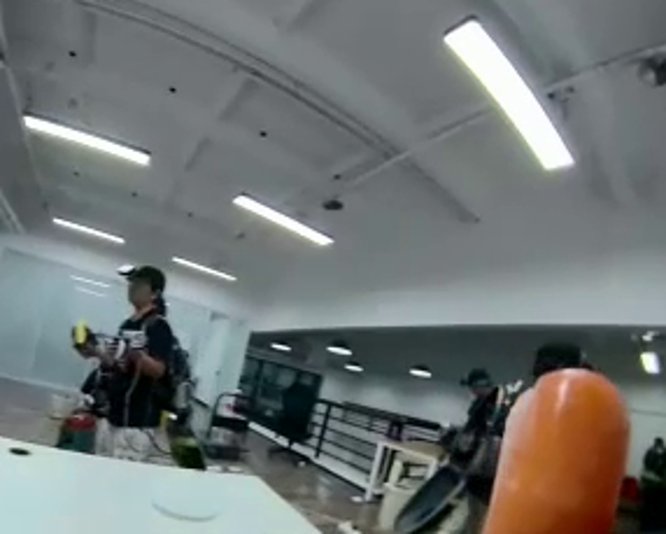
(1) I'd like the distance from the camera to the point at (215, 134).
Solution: about 3.7 m
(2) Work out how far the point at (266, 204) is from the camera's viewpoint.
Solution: about 3.6 m
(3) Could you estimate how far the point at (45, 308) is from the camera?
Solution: about 4.2 m
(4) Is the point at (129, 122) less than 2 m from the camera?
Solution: nope
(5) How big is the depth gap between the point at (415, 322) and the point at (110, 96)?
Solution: about 1.0 m
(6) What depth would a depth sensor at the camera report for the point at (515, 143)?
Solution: about 3.0 m
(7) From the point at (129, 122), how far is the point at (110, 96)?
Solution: about 0.4 m
